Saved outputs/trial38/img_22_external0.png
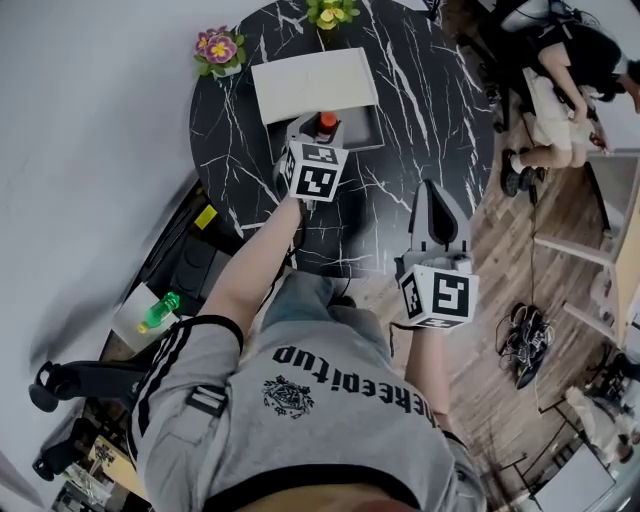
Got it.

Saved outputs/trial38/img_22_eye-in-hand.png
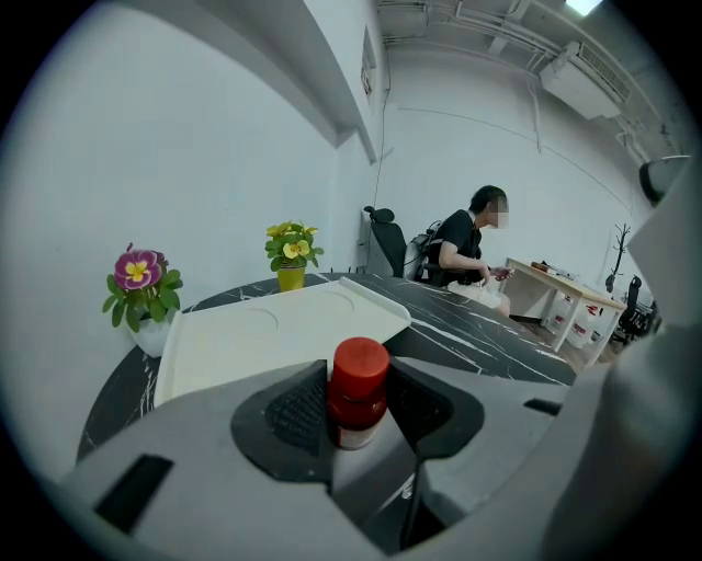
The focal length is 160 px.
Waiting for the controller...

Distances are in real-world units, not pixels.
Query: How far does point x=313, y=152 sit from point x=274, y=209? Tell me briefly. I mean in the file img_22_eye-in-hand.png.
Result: Just about 38.4 cm.
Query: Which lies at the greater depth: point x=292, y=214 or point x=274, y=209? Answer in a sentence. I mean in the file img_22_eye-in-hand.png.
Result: Point x=292, y=214 is deeper.
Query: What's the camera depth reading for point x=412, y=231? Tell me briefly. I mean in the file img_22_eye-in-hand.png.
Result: Close to 165.2 cm.
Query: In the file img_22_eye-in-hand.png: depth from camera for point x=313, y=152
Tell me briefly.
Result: Around 64.4 cm.
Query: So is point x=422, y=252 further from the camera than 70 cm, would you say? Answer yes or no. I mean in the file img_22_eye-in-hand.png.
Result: Yes
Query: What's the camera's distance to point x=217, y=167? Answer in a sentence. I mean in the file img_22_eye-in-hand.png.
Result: It's about 27.0 cm away.
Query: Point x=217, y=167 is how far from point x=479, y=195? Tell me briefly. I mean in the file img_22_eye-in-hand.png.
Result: Estimated: 118.3 cm.
